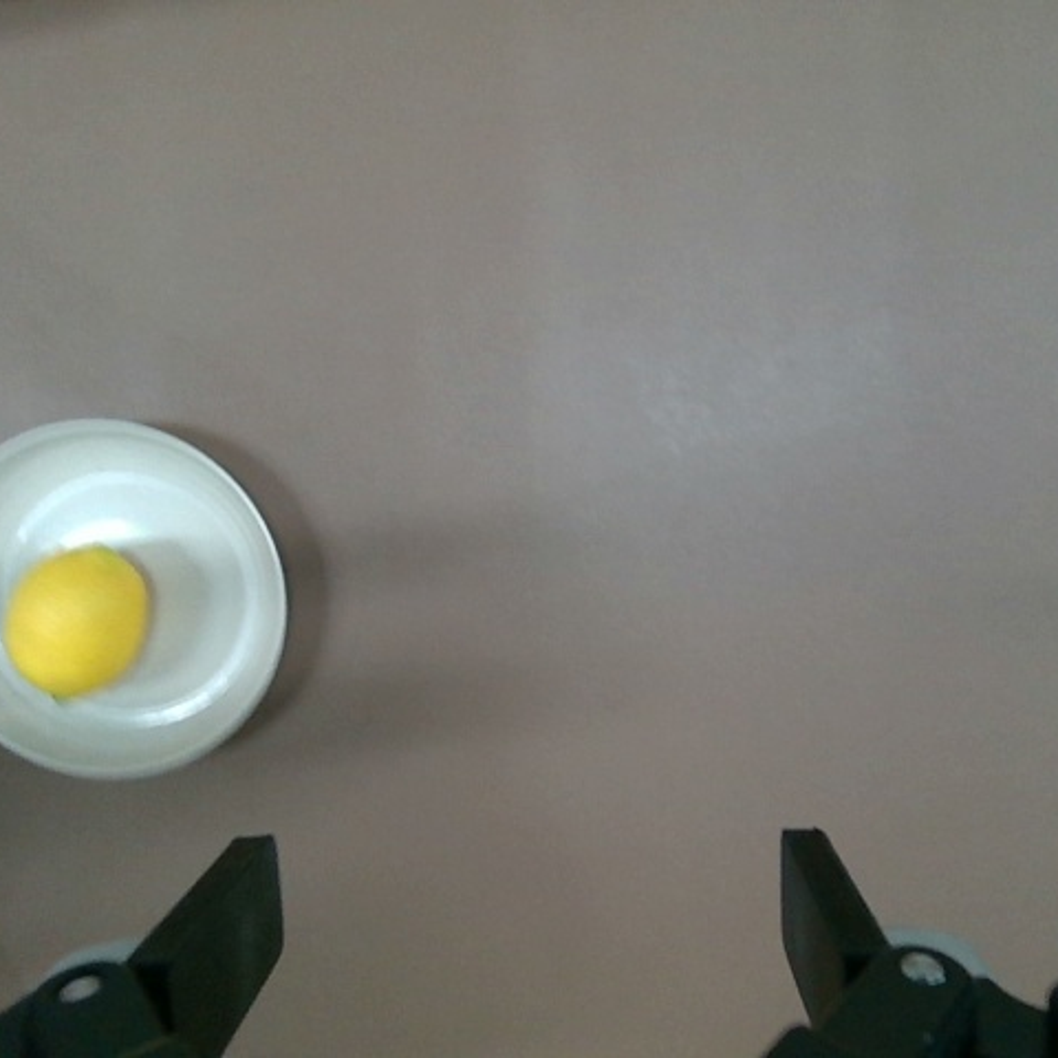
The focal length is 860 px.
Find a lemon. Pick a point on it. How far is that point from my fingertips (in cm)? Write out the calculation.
Where the fingertips would meet: pixel (533, 843), depth ≈ 16.4 cm
Lemon: pixel (78, 611), depth ≈ 43.7 cm
Ahead = object depth - fingertip depth = 43.7 - 16.4 = 27.3 cm
Right of the fingertips ≈ -25.3 cm
Down from the fingertips ≈ -1.9 cm
Straight-line distance = sqrt(ahead^2 + right^2 + down^2) = sqrt(27.3^2 + (-25.3)^2 + (-1.9)^2) = 37.3 cm
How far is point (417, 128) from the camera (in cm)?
48.3
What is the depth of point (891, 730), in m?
0.51
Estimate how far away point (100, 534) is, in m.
0.48
